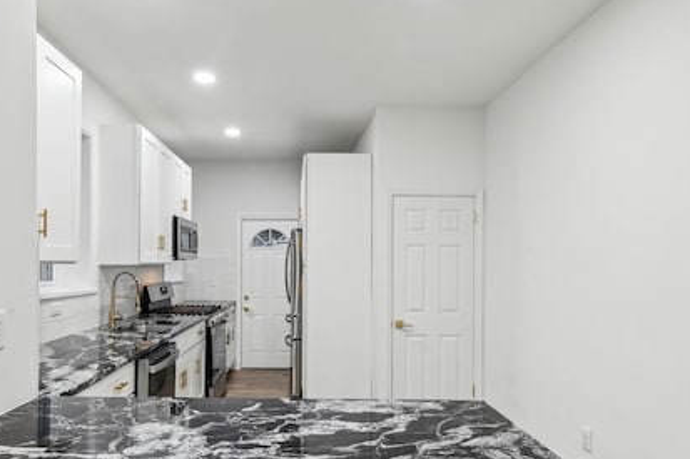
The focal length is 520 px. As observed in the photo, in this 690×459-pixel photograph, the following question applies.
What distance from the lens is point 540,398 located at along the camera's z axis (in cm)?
348

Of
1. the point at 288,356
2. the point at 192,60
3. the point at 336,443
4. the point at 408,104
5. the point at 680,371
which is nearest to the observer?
the point at 336,443

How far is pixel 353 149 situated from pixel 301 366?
8.93 feet

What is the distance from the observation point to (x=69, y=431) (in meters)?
1.20

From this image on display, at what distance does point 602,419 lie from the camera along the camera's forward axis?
275cm

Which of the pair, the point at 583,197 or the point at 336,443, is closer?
the point at 336,443

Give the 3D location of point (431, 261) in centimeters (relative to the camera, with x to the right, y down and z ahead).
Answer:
(72, 28, 451)

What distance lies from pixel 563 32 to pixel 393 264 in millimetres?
2102

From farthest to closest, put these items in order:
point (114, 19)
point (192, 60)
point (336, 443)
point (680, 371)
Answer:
point (192, 60) → point (114, 19) → point (680, 371) → point (336, 443)

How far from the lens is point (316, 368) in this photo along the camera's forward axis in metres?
4.49

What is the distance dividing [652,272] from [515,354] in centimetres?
165

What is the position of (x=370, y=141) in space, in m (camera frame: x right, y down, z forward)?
(0.21, -0.81, 4.93)

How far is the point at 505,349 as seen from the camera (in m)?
4.09

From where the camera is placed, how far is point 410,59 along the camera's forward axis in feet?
11.5

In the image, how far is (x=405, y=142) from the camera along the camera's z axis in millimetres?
4513

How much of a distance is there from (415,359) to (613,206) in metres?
2.23

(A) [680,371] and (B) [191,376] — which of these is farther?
(B) [191,376]

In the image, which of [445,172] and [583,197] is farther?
[445,172]

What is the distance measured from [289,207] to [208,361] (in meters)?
2.74

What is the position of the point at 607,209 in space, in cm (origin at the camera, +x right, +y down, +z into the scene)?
(132, -9, 279)

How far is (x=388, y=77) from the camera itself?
12.6 ft

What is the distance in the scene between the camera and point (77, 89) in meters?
2.41

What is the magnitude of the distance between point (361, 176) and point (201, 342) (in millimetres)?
2009
